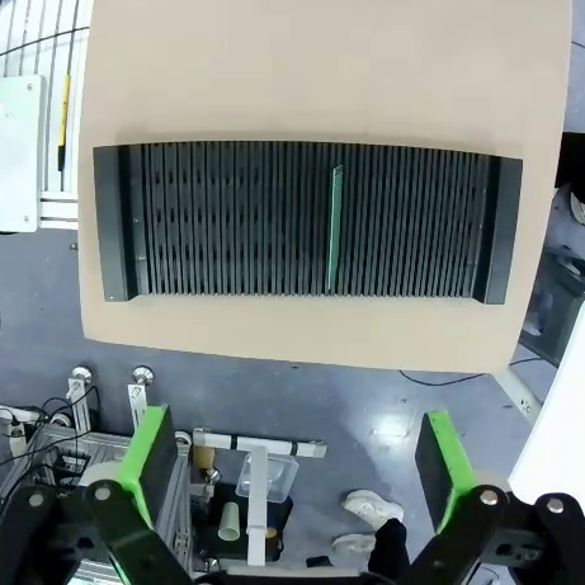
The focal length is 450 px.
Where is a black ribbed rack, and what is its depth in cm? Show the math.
Pixel: (213, 220)
Opposite edges: (307, 295), (308, 142)
Size in pixels = sqrt((308 - 307)^2 + (295 - 142)^2) = 153 px
Real size: about 17.7 cm
Distance from the camera = focal length * real size / size in pixels = 450 * 17.7 / 153 = 52.1 cm
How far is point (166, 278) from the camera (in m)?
0.522
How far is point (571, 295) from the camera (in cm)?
109.4
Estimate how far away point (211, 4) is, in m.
0.436
